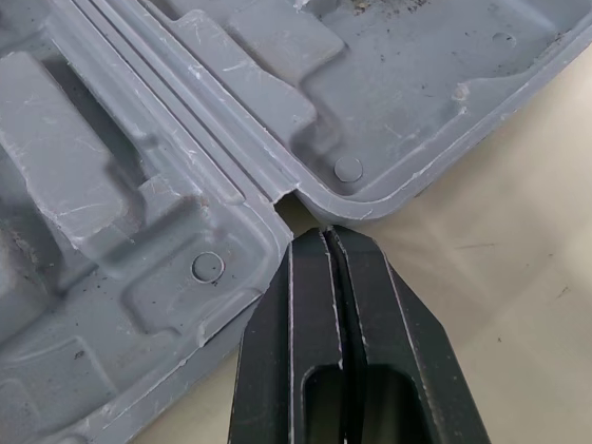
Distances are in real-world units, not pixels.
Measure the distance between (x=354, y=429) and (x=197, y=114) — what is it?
0.083 metres

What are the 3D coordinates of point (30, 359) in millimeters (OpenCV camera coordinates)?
(-63, 33, 97)

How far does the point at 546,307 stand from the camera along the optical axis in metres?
0.114

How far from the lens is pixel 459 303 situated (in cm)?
11.2

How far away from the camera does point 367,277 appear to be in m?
0.071

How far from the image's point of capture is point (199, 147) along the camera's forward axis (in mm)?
105

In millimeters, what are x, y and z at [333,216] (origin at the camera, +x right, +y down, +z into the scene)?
(9, -1, 97)

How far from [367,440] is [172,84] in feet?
0.319

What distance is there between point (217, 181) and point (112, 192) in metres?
0.026

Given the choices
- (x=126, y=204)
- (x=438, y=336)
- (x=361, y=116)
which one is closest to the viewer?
(x=438, y=336)

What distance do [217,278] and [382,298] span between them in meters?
0.050

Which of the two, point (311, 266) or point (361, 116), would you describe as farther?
point (361, 116)

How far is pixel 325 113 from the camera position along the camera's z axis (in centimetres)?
12.0

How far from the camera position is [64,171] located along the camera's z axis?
10.1 cm

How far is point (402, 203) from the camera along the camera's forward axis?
10.0 cm

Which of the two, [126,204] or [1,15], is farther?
[1,15]

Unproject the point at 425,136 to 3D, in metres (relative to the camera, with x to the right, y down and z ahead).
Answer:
(0.037, -0.025, 0.119)

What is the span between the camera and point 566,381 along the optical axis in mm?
107

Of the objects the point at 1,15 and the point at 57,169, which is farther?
the point at 1,15

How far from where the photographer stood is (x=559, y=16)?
13.2 centimetres

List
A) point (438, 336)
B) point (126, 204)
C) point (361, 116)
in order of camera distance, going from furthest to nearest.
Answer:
point (361, 116) > point (126, 204) > point (438, 336)

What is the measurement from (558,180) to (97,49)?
0.471 ft

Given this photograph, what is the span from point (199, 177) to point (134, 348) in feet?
0.146
